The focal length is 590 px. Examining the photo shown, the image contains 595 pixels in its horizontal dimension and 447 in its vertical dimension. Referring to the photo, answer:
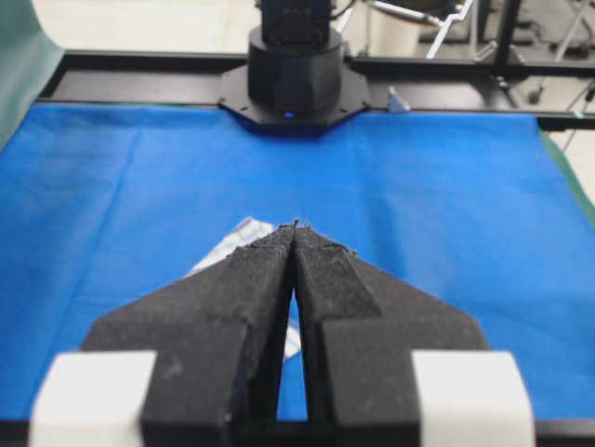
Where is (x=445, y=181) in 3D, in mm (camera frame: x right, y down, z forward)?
(189, -45, 705)

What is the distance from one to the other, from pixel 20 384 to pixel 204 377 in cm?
45.2

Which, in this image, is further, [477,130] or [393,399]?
[477,130]

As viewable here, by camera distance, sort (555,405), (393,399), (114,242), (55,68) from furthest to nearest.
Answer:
1. (55,68)
2. (114,242)
3. (555,405)
4. (393,399)

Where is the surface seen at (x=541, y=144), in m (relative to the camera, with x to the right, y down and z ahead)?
(0.333, -0.097, 0.771)

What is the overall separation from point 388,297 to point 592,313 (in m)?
0.517

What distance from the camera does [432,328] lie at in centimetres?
8.9

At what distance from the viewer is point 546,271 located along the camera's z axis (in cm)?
58.6

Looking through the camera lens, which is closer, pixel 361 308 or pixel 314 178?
pixel 361 308

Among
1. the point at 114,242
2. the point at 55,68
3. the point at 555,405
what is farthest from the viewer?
the point at 55,68

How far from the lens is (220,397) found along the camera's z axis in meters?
0.086

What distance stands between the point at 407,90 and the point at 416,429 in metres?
0.847

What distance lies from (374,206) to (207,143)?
238 millimetres

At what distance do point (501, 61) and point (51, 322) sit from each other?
0.753 meters

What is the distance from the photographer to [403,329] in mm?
90

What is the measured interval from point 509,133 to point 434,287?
318 mm

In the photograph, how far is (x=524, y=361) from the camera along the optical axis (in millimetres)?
496

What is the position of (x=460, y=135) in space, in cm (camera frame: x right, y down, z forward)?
(22.9, -11.0, 77.9)

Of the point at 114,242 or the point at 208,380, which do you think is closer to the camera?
the point at 208,380

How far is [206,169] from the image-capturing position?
0.723m

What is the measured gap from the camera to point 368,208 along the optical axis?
667 millimetres

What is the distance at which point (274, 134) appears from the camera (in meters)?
0.779

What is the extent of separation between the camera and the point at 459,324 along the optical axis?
0.293 ft
